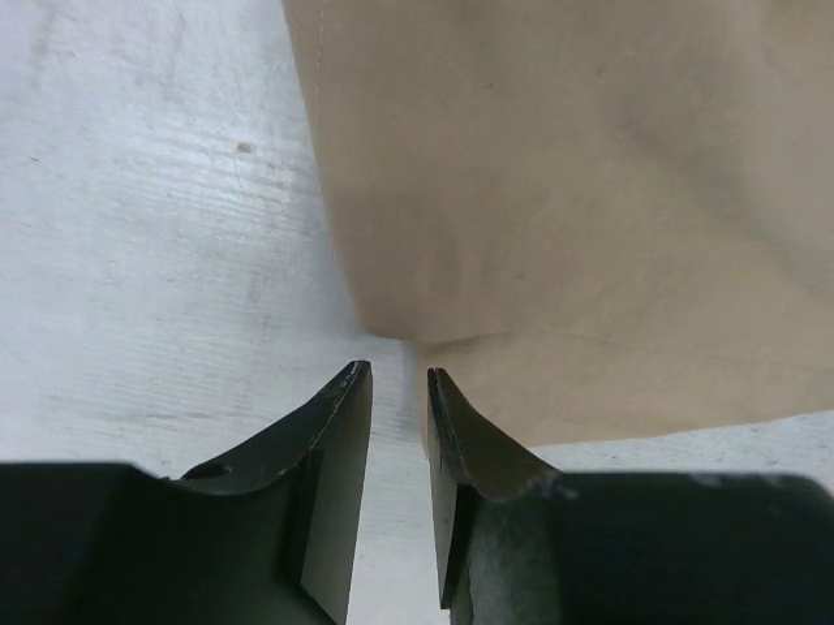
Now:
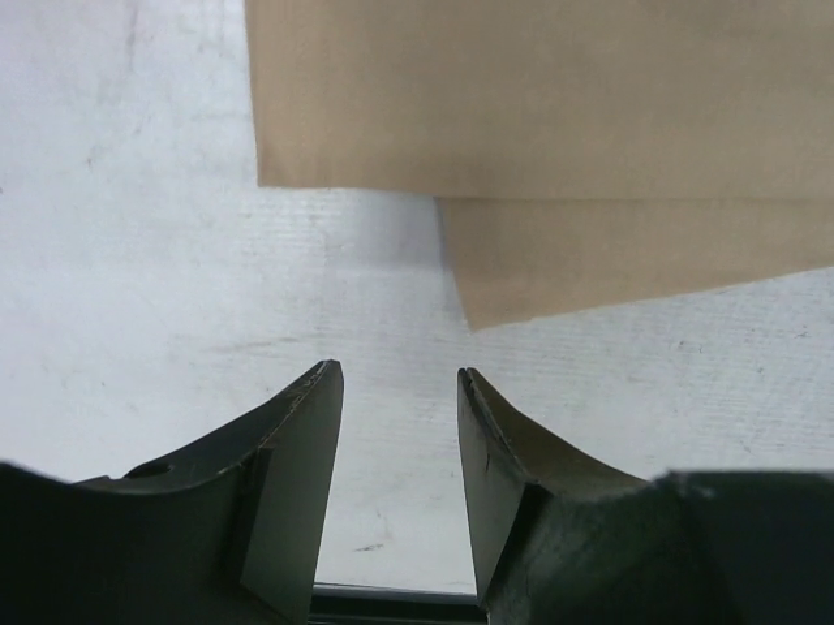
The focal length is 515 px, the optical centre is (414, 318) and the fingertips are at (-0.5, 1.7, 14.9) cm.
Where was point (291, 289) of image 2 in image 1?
[212, 364]
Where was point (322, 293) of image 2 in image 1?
[249, 372]
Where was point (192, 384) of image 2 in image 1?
[69, 450]
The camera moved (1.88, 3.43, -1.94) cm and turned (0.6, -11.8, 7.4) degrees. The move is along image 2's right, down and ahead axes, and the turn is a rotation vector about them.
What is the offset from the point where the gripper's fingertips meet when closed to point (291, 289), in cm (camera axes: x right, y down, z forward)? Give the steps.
In image 1: (212, 364)
Lens distortion: small
With the camera's turn undone = (212, 364) rotated by (-0.6, 11.8, -7.4) degrees = (334, 384)
Disparity in y = 384 - 289 = 95 px
Pixels from centre = 384 - 318 = 66 px
Depth = (focal length * move down - pixels from centre * move ahead) / disparity = (515 * 3.43 - 66 * (-1.94)) / 95 = (1766.45 - (-128.04)) / 95 = 1894.49 / 95 = 19.9 cm
Right of the camera = (x - centre x) * depth / focal length = (291 - 414) * 19.9 / 515 = -4.8 cm
Down from the camera = (y - centre y) * depth / focal length = (289 - 318) * 19.9 / 515 = -1.1 cm
From the fingertips = (right, down, depth) - fingertips = (-4.8, -1.1, 19.9) - (-0.5, 1.7, 14.9) = (-4.3, -2.8, 5.0) cm
Is that point where the fingertips would close? no
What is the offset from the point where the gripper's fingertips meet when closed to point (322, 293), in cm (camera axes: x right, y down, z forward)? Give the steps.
In image 1: (249, 372)
Lens distortion: small
With the camera's turn undone = (249, 372) rotated by (-0.6, 11.8, -7.4) degrees = (368, 388)
Disparity in y = 388 - 293 = 95 px
Pixels from centre = 388 - 318 = 70 px
Depth = (focal length * move down - pixels from centre * move ahead) / disparity = (515 * 3.43 - 70 * (-1.94)) / 95 = (1766.45 - (-135.8)) / 95 = 1902.25 / 95 = 20.0 cm
Right of the camera = (x - centre x) * depth / focal length = (322 - 414) * 20.0 / 515 = -3.6 cm
Down from the camera = (y - centre y) * depth / focal length = (293 - 318) * 20.0 / 515 = -1.0 cm
From the fingertips = (right, down, depth) - fingertips = (-3.6, -1.0, 20.0) - (-0.5, 1.7, 14.9) = (-3.1, -2.7, 5.1) cm
Is that point where the fingertips would close? no
